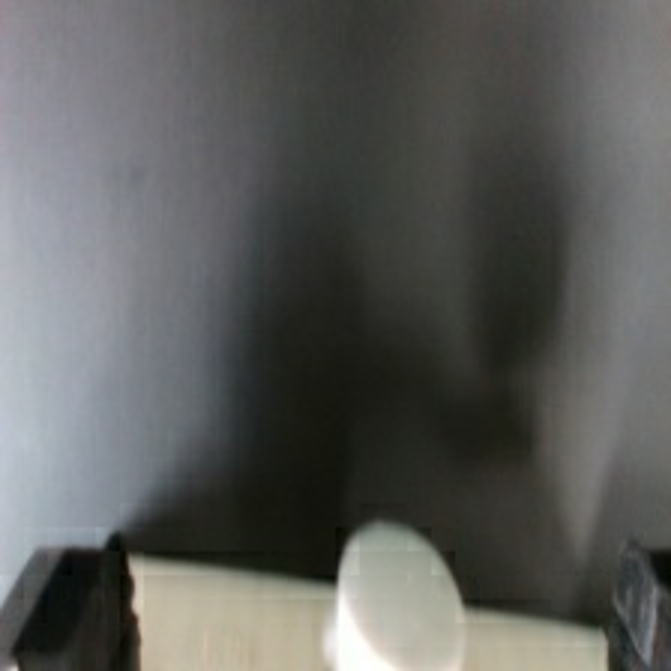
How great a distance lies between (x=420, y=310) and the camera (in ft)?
0.319

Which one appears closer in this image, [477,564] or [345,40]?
[345,40]

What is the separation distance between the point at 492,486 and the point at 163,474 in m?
0.073

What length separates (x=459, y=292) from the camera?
0.097 metres

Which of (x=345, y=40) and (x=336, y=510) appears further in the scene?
(x=336, y=510)

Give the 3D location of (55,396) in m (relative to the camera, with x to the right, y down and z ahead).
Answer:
(-0.059, 0.008, 0.099)

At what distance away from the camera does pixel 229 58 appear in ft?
0.279

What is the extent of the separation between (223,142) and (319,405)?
0.118ft

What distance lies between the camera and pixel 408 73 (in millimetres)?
87

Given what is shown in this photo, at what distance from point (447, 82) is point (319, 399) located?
44 millimetres

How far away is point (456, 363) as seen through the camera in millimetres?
100

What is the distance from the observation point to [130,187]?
0.294 feet

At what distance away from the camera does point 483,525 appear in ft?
0.359

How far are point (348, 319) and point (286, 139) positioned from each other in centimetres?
2.4

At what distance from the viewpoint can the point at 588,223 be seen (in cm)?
9.4

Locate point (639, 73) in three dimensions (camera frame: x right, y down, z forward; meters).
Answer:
(0.056, -0.027, 0.088)

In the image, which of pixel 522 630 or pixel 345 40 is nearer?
pixel 345 40

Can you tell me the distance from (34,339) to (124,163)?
1.16 inches

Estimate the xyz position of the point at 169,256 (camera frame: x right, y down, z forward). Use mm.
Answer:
(-34, -8, 93)

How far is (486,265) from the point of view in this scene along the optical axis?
0.313ft

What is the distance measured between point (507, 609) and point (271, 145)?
0.083 meters
